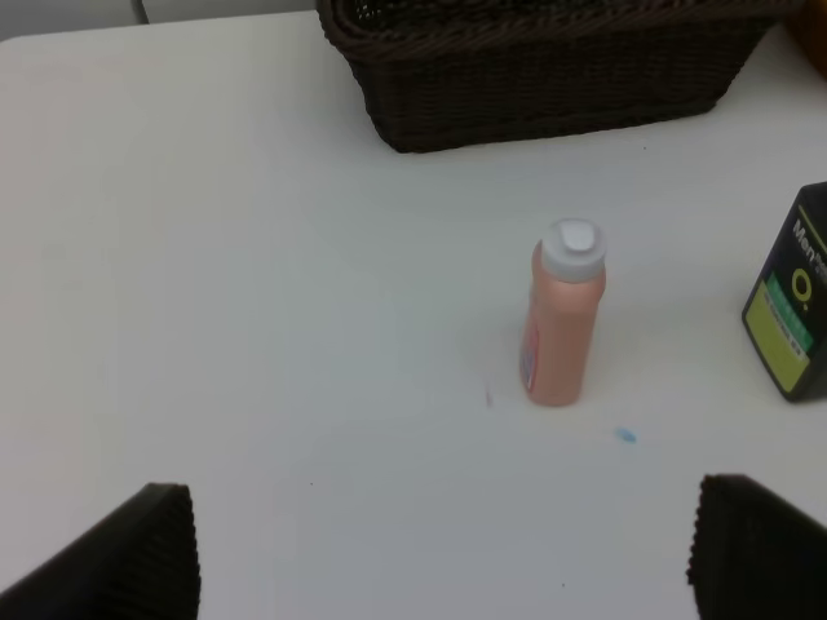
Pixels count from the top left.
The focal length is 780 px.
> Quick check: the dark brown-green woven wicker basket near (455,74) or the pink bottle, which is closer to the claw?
the pink bottle
